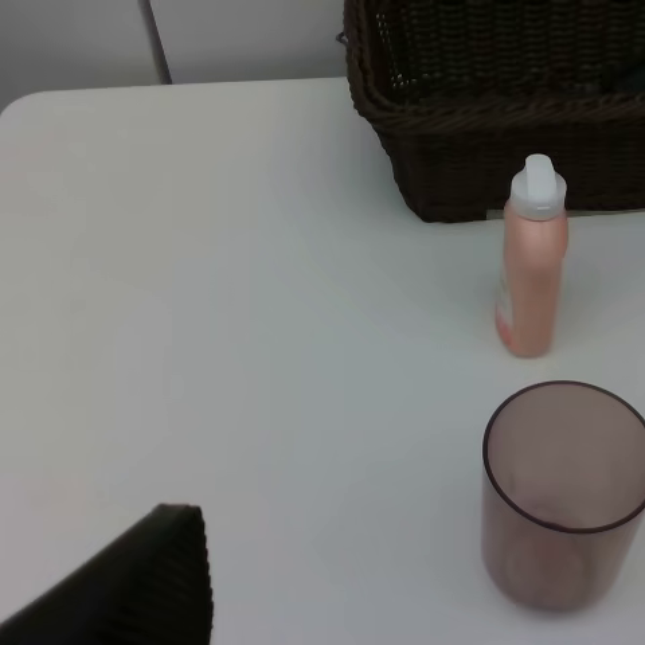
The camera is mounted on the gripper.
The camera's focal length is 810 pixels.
Question: hey, in this photo is the cup on the left or right side of the dark basket seen at column 466, row 86?
Answer: right

Question: So to get the cup to the dark basket seen at column 466, row 86, are we moving it closer to the camera or farther from the camera?
Answer: farther

Question: Compared with 5.6cm, is the pink bottle wider? True or false?
Answer: false

Question: Would a robot that picked up the dark basket seen at column 466, row 86 and carried it to the pink bottle need to move it farther from the camera or closer to the camera?
Answer: closer

Question: In the photo, compared with the pink bottle, is the cup down or up?
Answer: down

Question: For the pink bottle to reach the dark basket seen at column 466, row 86, which vertical direction in the image does it need to move?
Answer: up

